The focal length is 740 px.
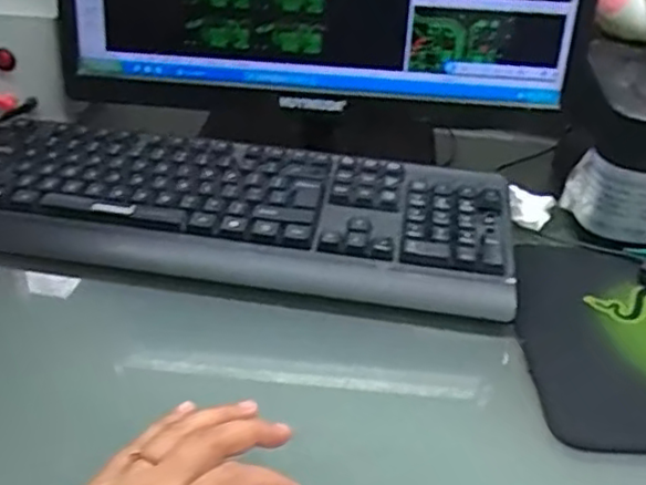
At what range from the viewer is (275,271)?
0.541 m

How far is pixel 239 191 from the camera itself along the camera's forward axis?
586mm

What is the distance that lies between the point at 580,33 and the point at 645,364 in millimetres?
285

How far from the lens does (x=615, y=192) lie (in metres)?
0.587

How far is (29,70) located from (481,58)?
0.401 m

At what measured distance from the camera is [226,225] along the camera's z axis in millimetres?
552

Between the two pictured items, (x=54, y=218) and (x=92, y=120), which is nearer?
(x=54, y=218)

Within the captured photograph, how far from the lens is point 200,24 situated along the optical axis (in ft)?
2.059

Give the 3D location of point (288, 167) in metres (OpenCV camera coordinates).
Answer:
(-0.029, -0.062, 0.614)

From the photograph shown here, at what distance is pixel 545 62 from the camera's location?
0.630 metres

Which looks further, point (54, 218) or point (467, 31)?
point (467, 31)

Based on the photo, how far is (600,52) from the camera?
2.106ft

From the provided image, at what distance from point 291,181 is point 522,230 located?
0.194 meters

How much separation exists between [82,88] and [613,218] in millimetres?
457

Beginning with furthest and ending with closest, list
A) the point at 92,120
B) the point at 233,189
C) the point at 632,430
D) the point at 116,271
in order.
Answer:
1. the point at 92,120
2. the point at 233,189
3. the point at 116,271
4. the point at 632,430

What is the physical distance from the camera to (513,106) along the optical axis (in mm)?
635

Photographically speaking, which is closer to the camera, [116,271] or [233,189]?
[116,271]

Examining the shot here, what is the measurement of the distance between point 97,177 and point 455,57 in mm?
315

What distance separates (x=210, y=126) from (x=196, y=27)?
9.0cm

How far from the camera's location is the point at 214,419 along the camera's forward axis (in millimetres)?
381

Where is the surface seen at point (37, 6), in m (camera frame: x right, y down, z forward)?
(-0.247, -0.204, 0.638)

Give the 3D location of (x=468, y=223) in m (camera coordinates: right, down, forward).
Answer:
(0.111, -0.015, 0.573)

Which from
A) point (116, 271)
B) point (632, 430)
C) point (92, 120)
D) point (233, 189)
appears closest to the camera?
point (632, 430)
